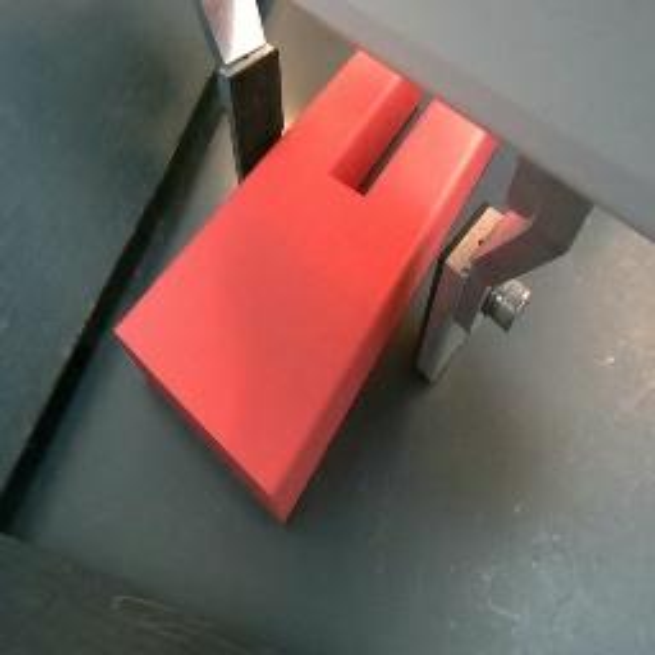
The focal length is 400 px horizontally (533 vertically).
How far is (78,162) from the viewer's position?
0.470 ft

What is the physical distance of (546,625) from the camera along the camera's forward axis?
0.331 ft

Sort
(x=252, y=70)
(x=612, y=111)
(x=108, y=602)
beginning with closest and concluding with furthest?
(x=612, y=111), (x=108, y=602), (x=252, y=70)

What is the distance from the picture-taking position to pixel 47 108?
0.461 feet

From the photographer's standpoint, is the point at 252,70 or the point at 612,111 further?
the point at 252,70

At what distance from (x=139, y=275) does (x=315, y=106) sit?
9.0 centimetres

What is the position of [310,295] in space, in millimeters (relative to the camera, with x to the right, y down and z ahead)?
(-3, -8, 132)

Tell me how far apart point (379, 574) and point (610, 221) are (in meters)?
0.135

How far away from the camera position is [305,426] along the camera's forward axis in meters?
0.114

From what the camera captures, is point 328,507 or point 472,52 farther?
point 328,507

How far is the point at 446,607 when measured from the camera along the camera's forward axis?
0.341 feet

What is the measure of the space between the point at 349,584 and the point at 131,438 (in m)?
0.076

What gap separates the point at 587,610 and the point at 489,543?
25mm

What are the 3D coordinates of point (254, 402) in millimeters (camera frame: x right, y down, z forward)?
(-19, 17, 117)

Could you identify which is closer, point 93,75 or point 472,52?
point 472,52

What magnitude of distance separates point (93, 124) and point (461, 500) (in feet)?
0.533

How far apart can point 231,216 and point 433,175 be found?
0.253ft

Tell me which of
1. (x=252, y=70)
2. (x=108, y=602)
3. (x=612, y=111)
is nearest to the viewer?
(x=612, y=111)

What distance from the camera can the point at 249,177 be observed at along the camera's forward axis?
0.156 metres

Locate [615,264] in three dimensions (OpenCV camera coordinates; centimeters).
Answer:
(10.9, -1.7, 14.6)

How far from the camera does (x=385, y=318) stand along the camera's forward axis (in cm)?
13.3

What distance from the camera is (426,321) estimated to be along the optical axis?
130mm

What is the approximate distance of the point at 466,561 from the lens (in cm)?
10.8
